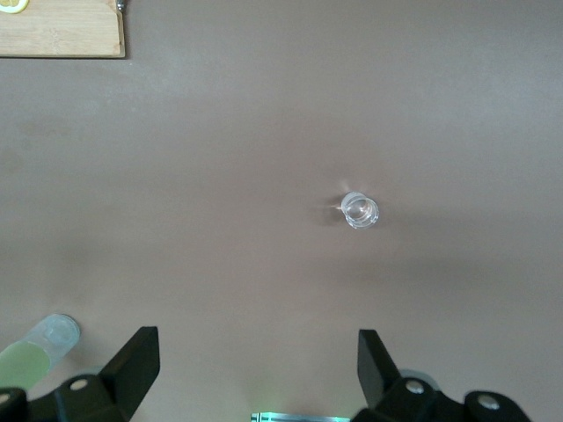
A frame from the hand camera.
Query: Range to the spot at pixel (225, 350) in millimetres? Leave out the unit.
Result: 627
Query: Not the pixel distance, the real one: how far is the spot at pixel (421, 67) from the spot at pixel (549, 112) in millimetres? Leave out the unit.
Result: 212
Query: distance from camera to the spot at pixel (375, 305) in millimetres? Leave out the unit.
Result: 601
